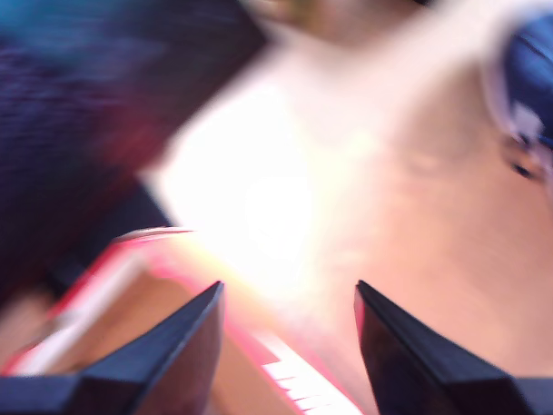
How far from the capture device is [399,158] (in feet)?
1.201

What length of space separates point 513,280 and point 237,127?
284 millimetres

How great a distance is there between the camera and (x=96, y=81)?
243 mm

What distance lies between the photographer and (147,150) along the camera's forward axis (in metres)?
0.323

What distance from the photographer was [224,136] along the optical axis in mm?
427

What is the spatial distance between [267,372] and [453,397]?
9.88 inches

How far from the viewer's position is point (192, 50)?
0.876ft

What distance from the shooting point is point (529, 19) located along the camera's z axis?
306 mm

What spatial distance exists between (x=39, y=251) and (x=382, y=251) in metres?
0.283

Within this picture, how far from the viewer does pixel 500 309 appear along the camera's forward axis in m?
0.329

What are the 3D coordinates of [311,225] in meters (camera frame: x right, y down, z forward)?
(0.032, 0.017, 0.387)

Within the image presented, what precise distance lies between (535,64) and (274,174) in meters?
0.230

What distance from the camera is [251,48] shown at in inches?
12.10

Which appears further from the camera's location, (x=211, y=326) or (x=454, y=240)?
(x=454, y=240)

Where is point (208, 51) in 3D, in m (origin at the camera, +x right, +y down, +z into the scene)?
(-0.046, -0.105, 0.278)

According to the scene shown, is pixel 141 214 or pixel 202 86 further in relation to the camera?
pixel 141 214

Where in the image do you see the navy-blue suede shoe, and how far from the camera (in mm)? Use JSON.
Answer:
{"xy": [541, 87], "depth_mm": 299}

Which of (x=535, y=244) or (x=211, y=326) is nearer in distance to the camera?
(x=211, y=326)
